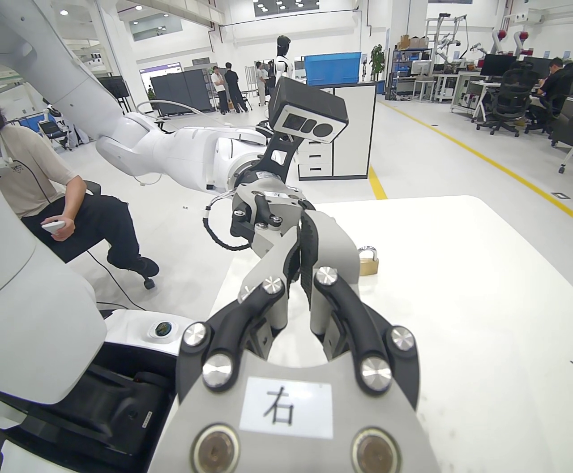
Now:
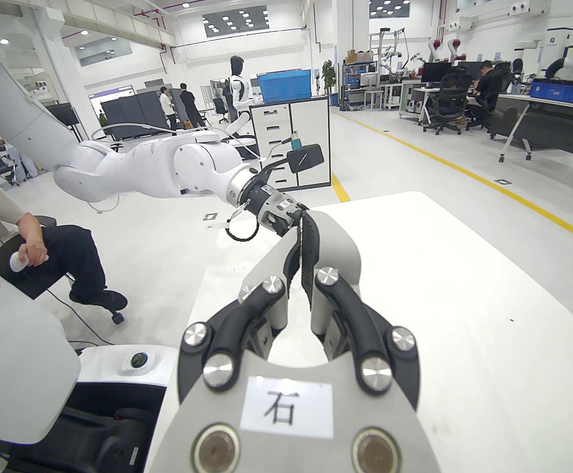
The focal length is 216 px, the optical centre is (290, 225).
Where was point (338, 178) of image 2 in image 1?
[375, 172]
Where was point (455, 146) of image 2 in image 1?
[510, 149]
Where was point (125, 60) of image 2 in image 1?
[175, 37]
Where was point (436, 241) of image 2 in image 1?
[493, 255]
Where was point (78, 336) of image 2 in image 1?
[111, 296]
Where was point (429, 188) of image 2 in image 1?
[477, 192]
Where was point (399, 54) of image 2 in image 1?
[458, 43]
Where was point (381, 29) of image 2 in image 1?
[440, 15]
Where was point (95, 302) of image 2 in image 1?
[129, 267]
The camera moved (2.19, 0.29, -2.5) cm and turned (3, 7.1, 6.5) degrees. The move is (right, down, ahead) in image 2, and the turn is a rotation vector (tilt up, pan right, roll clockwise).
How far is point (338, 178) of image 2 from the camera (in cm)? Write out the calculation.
Same point in image 1: (375, 172)
Lens distortion: small
Corrected for the turn = (375, 172) rotated by (-3, -7.1, -6.5) degrees = (339, 178)
Disparity in x = 339 - 338 = 1 px, too small to triangulate
Estimated depth ≈ 270.5 cm
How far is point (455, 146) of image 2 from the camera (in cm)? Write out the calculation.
Same point in image 1: (510, 149)
Lens distortion: too large to triangulate
Estimated depth ≈ 324.1 cm
